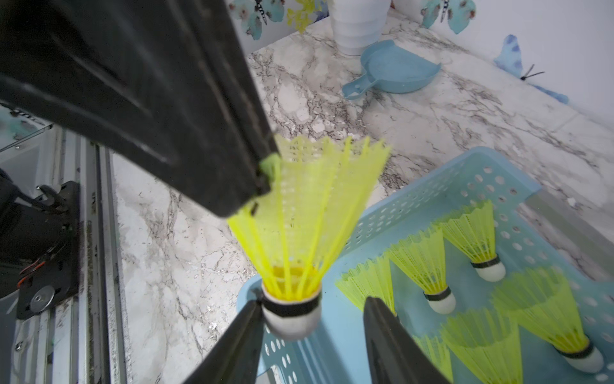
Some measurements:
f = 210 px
For alignment with the shuttlecock at <534, 296>, the direction of travel is right.
The shuttlecock at <534, 296> sits 21.3 centimeters from the camera.
